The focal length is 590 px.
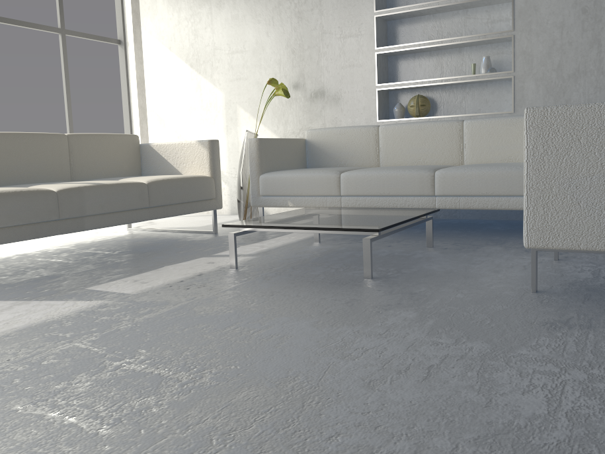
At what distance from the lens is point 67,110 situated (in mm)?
5716

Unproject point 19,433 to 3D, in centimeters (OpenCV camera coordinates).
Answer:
(-51, 37, 106)

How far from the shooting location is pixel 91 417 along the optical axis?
3.65 ft

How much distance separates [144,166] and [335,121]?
1.41 meters

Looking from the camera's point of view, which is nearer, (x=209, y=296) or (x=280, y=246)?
(x=209, y=296)

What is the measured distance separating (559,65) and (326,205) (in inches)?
65.2

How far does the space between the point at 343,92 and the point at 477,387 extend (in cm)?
335

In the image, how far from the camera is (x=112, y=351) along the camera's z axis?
1.50 metres

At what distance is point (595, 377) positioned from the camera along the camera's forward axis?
3.92ft

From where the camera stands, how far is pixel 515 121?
137 inches

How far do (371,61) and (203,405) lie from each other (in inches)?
134

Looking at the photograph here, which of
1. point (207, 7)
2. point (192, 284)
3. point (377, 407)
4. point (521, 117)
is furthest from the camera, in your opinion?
point (207, 7)

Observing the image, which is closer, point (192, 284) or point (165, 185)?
point (192, 284)

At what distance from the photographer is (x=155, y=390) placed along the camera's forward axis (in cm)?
123

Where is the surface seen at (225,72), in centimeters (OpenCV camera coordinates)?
(-63, -126, 476)

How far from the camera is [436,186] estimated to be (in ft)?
10.3

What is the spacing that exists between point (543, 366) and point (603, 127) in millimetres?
800

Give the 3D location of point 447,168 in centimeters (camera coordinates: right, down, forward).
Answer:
(78, -32, 315)

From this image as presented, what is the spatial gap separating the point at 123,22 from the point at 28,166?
3.56m

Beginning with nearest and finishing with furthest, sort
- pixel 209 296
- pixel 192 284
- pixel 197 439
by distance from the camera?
pixel 197 439 → pixel 209 296 → pixel 192 284

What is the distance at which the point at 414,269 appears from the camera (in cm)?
234

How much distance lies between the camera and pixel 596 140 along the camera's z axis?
5.55 feet

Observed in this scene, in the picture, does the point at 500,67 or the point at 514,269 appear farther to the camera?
the point at 500,67
